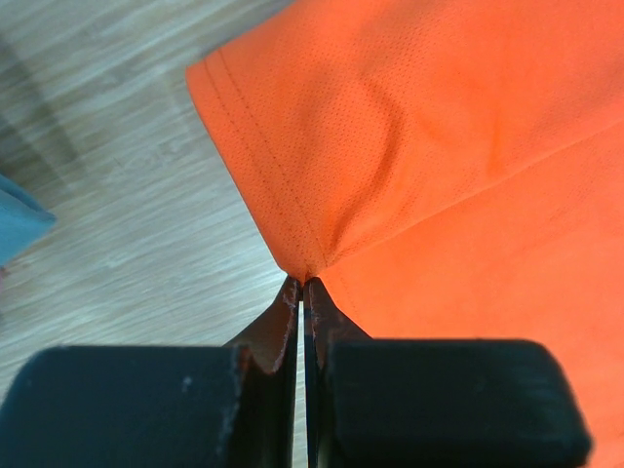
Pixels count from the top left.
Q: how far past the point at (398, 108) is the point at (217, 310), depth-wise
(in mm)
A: Approximately 55 mm
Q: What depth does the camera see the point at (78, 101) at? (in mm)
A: Approximately 155 mm
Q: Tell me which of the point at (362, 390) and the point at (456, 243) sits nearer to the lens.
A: The point at (362, 390)
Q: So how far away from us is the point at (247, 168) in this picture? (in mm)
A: Approximately 150 mm
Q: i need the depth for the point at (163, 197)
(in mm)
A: Approximately 172 mm
